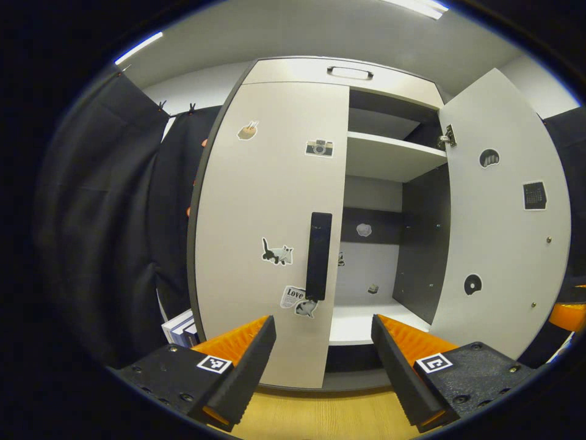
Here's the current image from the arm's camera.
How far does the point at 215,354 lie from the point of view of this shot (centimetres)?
8.1 centimetres from the camera.

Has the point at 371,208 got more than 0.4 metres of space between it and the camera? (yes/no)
yes

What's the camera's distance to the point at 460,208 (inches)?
It's 10.6 inches away.

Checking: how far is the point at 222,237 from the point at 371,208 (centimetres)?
47.9 centimetres

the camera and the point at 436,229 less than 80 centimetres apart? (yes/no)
yes

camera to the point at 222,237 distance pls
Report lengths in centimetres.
The camera is 32.7 centimetres from the point at 222,237.

